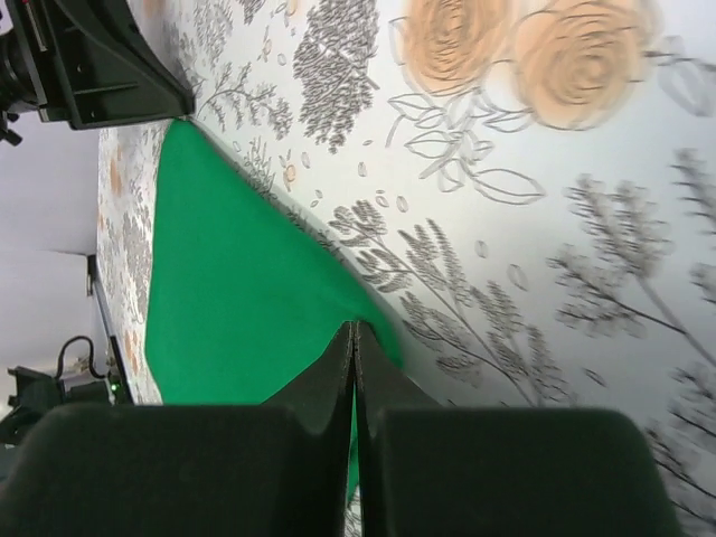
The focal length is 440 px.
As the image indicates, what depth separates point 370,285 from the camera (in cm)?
16.1

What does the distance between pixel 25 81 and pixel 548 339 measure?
0.393 meters

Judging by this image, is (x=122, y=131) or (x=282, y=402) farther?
(x=122, y=131)

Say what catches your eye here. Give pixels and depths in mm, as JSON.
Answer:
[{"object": "shirt", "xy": [241, 281], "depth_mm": 215}]

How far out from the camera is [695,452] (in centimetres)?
8.5

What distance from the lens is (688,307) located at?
8.4 cm

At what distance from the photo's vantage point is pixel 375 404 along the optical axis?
7.9 centimetres

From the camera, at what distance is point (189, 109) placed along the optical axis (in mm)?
293

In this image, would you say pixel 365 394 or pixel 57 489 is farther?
pixel 365 394

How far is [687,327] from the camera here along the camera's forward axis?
0.278 ft

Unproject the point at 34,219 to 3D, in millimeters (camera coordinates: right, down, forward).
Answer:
(-513, -85, 687)

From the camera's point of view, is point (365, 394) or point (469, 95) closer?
point (365, 394)

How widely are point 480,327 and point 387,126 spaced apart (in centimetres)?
7.3

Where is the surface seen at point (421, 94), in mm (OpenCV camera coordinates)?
(19, -55, 135)

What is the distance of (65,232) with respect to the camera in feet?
2.375

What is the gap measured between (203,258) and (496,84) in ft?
0.632

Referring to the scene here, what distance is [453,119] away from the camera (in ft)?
0.413
